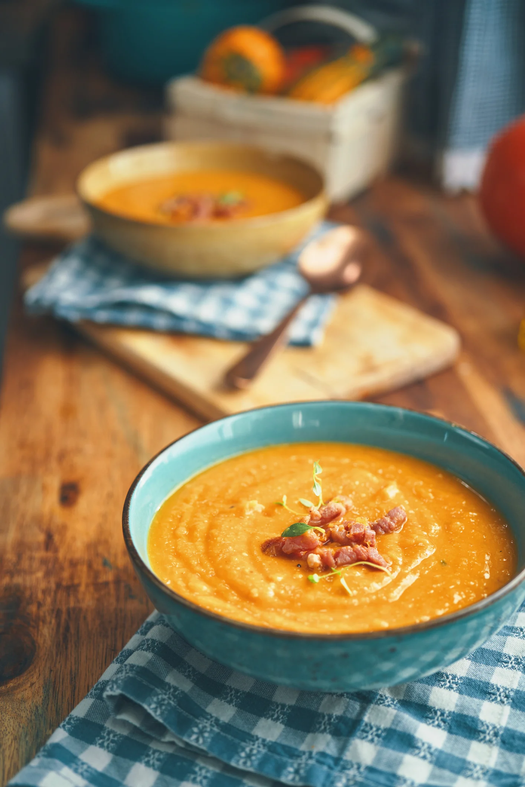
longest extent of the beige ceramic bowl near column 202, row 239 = 16.0 cm
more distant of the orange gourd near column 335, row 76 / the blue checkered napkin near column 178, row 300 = the orange gourd
